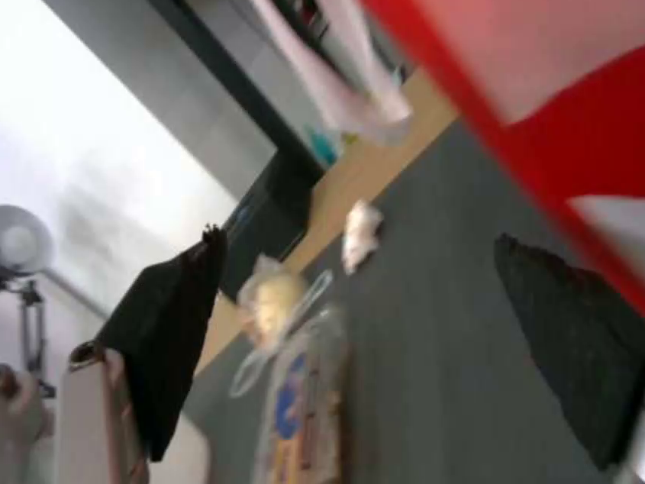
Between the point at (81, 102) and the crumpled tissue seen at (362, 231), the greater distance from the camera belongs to the point at (81, 102).
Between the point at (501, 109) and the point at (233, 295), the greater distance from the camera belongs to the point at (233, 295).
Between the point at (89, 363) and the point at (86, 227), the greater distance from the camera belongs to the point at (86, 227).
